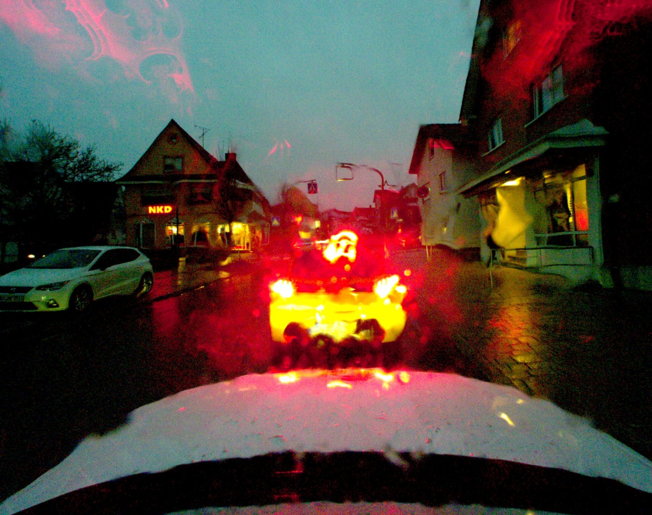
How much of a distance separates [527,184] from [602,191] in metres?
3.15

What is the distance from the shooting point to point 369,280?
4.42 m

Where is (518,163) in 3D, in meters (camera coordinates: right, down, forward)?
(5.46, -2.62, 9.75)

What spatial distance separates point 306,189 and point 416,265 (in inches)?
581

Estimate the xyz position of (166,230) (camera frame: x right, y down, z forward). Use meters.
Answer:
(-15.41, -2.66, 35.50)

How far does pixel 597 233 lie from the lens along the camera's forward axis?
8086 millimetres

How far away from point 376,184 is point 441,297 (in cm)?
1458

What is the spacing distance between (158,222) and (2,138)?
101ft

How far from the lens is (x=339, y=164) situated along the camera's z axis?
2211 centimetres

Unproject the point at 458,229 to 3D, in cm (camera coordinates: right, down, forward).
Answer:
(784, -165, 2073)

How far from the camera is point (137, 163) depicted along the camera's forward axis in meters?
34.3

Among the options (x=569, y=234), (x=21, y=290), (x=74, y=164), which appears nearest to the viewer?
(x=21, y=290)

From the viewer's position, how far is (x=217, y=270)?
1859 cm

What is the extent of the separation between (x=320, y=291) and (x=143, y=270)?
797 centimetres

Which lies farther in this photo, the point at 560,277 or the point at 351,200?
the point at 351,200

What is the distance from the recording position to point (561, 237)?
9.77 meters

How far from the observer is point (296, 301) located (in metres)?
4.46

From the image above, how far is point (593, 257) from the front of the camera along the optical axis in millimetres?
8249

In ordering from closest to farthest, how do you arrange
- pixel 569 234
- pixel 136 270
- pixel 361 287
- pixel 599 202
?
pixel 361 287
pixel 599 202
pixel 569 234
pixel 136 270

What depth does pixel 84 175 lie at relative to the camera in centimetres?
1532

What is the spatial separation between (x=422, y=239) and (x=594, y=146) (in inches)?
825

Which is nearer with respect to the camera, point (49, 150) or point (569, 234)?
point (569, 234)
